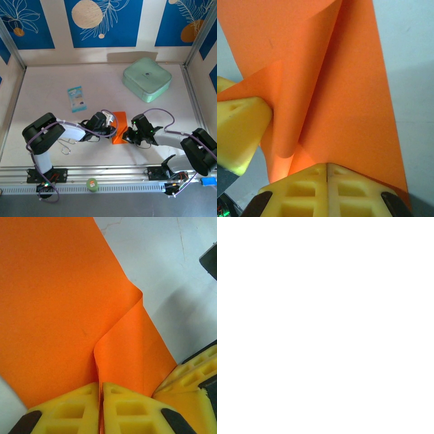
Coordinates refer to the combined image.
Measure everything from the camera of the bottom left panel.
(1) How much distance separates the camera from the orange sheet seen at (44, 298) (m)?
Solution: 0.089 metres
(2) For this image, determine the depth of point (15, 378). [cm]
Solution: 7.5 centimetres
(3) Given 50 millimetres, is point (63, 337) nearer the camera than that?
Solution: No
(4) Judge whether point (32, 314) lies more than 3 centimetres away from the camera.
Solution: Yes
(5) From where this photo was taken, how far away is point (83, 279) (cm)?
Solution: 10.4 centimetres
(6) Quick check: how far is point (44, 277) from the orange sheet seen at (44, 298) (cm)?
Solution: 1.2 centimetres
